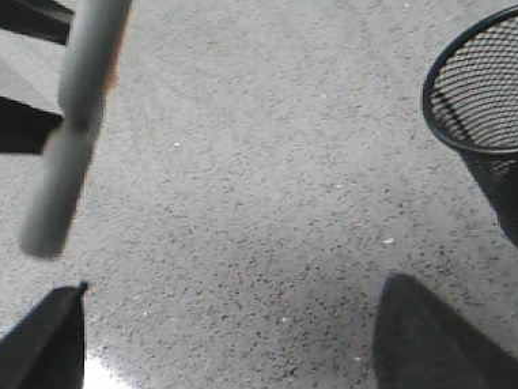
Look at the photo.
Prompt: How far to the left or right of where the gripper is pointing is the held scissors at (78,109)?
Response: Left: 3.8 centimetres

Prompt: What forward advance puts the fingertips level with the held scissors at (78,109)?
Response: 5.7 centimetres

